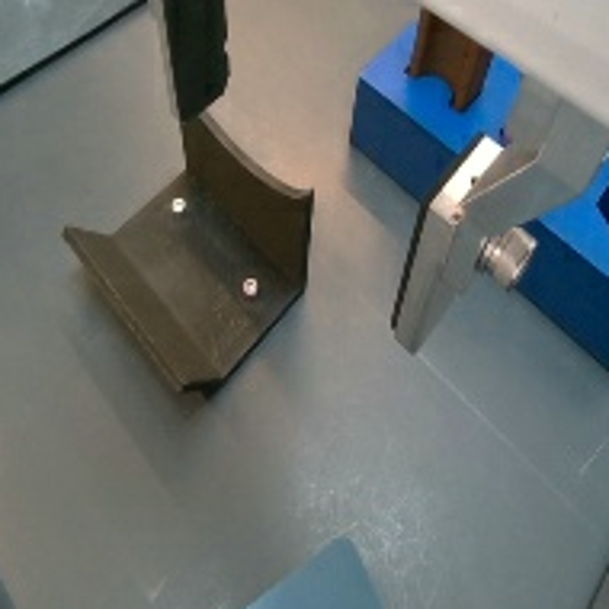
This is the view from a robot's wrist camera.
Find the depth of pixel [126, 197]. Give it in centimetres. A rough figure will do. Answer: roughly 37 cm
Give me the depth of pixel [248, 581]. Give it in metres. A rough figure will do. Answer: roughly 0.27 m
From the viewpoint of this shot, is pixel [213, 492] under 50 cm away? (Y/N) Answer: Y
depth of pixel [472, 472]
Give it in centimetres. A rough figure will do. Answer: roughly 30 cm
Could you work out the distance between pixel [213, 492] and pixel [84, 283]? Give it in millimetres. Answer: roughly 145 mm
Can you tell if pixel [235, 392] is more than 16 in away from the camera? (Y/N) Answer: N
